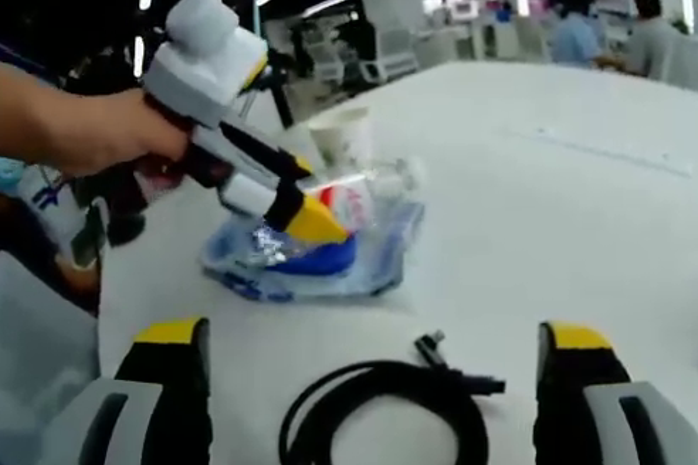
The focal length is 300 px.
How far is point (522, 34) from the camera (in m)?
1.79
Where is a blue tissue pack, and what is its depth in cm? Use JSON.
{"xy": [359, 268], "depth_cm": 22.7}
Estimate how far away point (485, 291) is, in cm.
18.8
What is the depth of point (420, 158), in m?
0.38
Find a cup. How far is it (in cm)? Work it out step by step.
Position in the image: (344, 138)
Edge pixels: (315, 143), (371, 135)
Apparent span = sqrt((371 - 315)^2 + (143 - 135)^2) = 57 px
True span ≈ 6.2 cm
Depth = focal length * true span / apparent span = 300 * 6.2 / 57 = 32.6 cm
